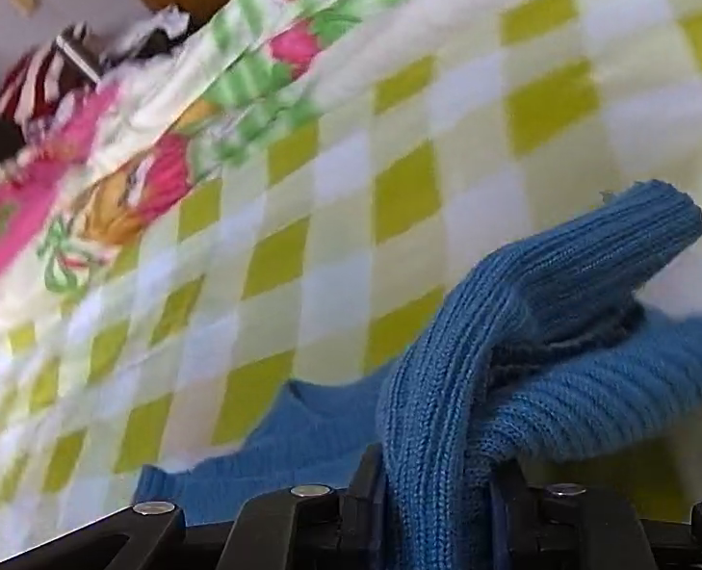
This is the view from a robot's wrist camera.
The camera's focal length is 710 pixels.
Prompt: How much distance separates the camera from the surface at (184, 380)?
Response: 50.1 centimeters

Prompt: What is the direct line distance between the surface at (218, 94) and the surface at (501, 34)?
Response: 46.9 centimeters

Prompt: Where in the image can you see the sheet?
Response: (629, 102)

